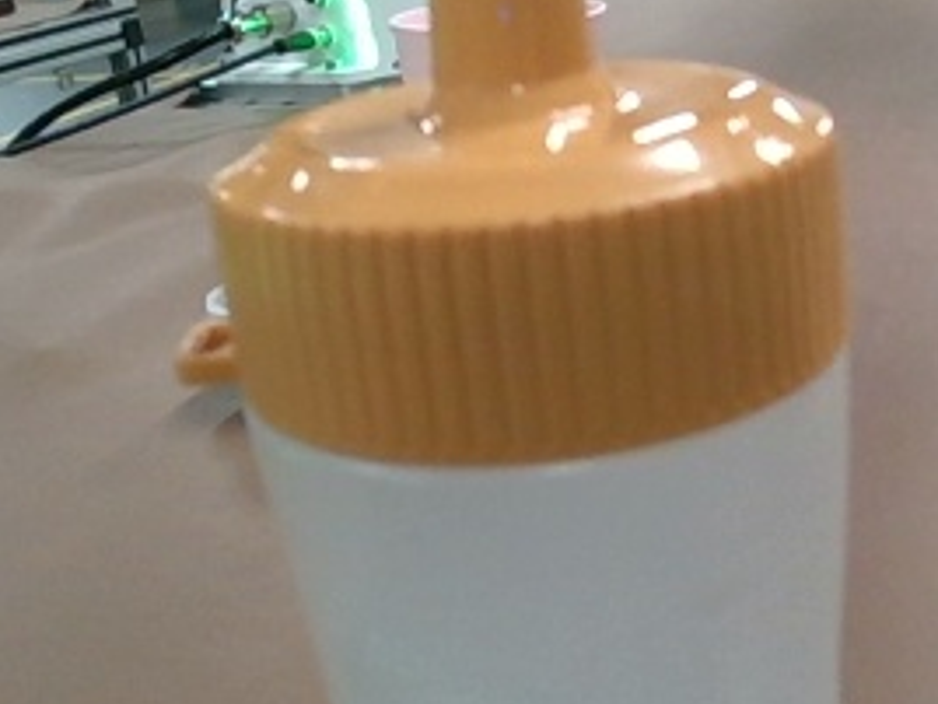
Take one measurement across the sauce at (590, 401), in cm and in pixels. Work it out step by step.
True size ≈ 4.4 cm
Endpoints: (254, 427), (844, 382)
Size in pixels = sqrt((844 - 254)^2 + (427 - 382)^2) = 592 px
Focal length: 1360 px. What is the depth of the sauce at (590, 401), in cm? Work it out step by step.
Distance from the camera = focal length * true size / size in pixels = 1360 * 4.4 / 592 = 10.1 cm
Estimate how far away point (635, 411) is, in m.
0.089
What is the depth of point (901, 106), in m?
0.829
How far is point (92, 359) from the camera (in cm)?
53.7
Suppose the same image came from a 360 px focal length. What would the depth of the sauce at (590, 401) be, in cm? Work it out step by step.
Distance from the camera = focal length * true size / size in pixels = 360 * 4.4 / 592 = 2.7 cm
